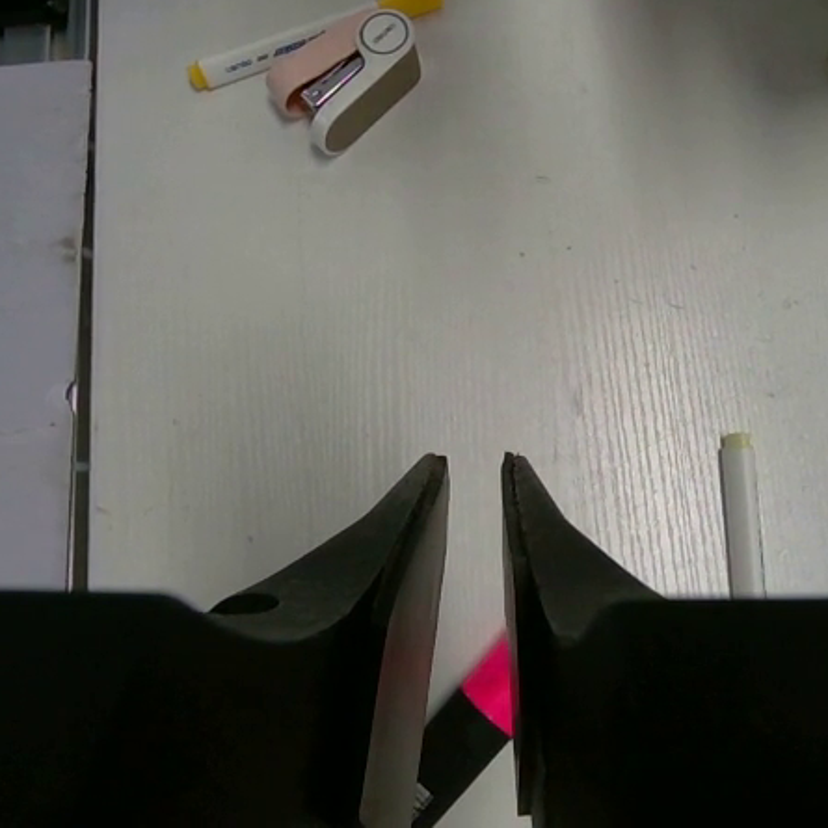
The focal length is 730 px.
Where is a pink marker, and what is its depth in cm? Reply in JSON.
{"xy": [469, 730], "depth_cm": 27.4}
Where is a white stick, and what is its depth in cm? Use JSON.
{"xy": [737, 460], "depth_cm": 30.5}
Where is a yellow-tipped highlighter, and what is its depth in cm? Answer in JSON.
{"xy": [415, 0], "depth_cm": 33.9}
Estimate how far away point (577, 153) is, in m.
0.332
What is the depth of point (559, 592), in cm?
8.0
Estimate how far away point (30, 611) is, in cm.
3.4
